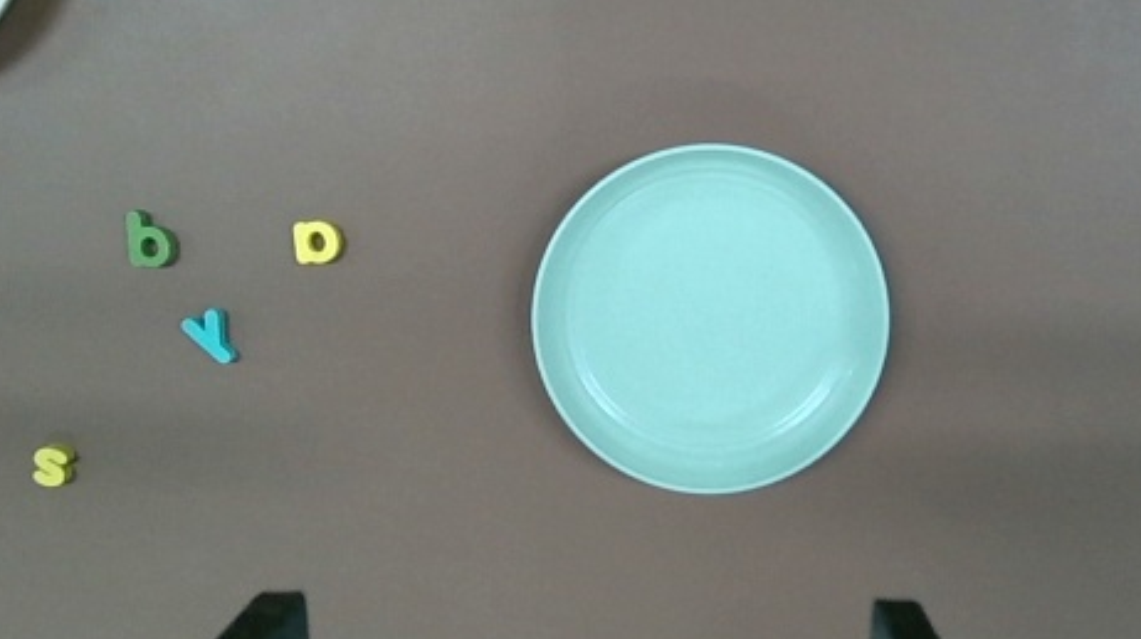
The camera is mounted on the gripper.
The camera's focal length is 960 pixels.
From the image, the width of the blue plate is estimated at 8 inches.
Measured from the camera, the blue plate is 22 inches away.
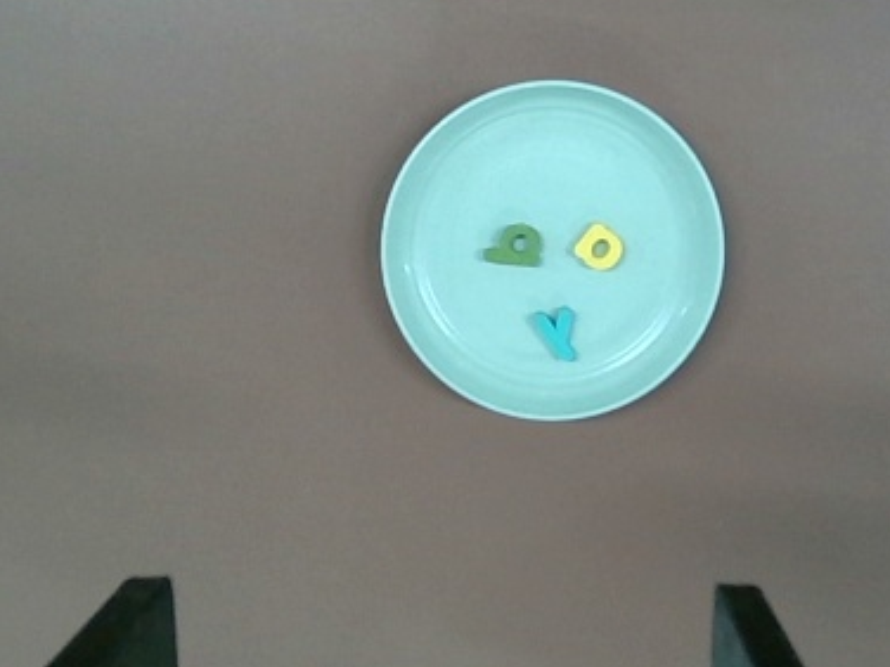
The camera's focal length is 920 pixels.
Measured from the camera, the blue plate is 22 inches away.
